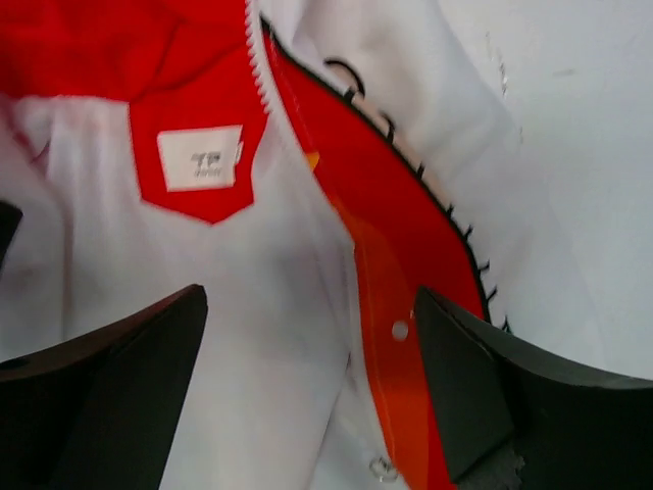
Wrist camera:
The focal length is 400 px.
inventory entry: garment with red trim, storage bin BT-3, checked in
> I'd like the distance from the camera to the neck label at (201, 159). A rough figure will do. Reply in plain English.
It's about 240 millimeters away.
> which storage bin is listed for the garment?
the garment is listed in storage bin BT-3.
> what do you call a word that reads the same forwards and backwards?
a word like that is called a palindrome.
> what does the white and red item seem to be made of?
some kind of fabric
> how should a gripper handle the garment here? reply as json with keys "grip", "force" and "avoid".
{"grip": "pinch a fold of the fabric", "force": "gentle", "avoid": "snagging the zipper teeth"}
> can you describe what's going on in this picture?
a white garment with red-orange trim and a zipper is spread out on a pale surface, seen up close. a small white label is sewn onto a red patch near the top left. two dark gripper fingers reach in from the bottom left and bottom right.
